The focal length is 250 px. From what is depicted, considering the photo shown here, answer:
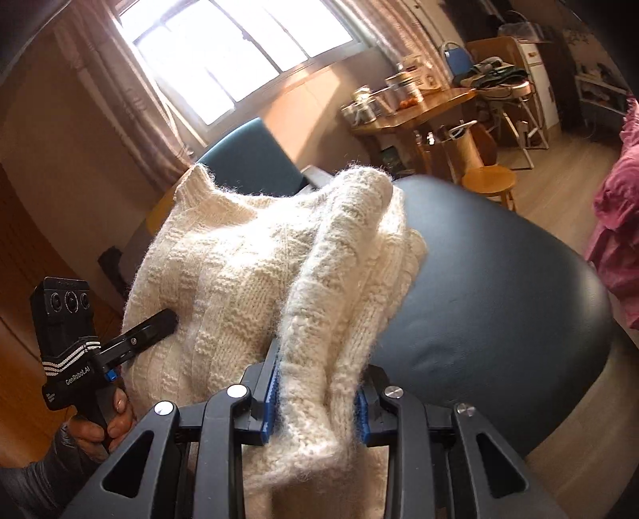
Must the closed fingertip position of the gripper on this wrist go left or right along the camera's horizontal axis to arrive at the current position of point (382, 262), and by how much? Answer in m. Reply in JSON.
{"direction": "right", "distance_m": 0.028}

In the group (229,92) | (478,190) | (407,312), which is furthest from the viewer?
(229,92)

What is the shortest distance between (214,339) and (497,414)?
0.223 meters

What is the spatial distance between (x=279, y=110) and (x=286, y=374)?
4.436 ft

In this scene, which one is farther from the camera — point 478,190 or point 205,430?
point 478,190

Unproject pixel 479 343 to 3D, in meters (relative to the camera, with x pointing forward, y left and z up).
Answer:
(0.195, -0.161, -0.063)

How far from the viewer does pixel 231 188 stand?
3.189ft

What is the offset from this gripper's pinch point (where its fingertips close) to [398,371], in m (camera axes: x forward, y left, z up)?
(0.102, -0.085, -0.059)

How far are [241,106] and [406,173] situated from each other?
0.948 m

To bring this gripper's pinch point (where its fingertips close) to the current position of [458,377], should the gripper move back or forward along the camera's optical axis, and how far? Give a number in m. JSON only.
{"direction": "forward", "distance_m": 0.058}

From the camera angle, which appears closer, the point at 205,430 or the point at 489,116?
the point at 205,430

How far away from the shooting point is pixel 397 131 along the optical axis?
751 mm

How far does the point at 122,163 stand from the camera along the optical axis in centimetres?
91.1

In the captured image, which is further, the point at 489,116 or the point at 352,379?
the point at 489,116

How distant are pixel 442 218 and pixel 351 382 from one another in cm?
34.3

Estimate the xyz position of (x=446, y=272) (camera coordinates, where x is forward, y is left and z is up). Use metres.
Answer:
(0.275, -0.164, 0.008)

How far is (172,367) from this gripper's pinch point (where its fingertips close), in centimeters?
9.6

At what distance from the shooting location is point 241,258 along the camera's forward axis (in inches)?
5.15

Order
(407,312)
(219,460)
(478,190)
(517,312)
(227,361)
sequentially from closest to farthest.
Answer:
(219,460) → (227,361) → (517,312) → (407,312) → (478,190)

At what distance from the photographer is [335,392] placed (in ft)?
0.276

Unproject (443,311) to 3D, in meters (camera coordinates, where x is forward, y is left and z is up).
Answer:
(0.244, -0.142, -0.037)

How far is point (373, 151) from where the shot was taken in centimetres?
118.7

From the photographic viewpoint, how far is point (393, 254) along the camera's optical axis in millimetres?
104

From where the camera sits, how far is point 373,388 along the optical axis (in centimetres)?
8.4

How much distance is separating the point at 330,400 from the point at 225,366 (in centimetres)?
6.0

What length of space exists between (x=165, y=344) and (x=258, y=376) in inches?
3.74

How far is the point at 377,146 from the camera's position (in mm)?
1167
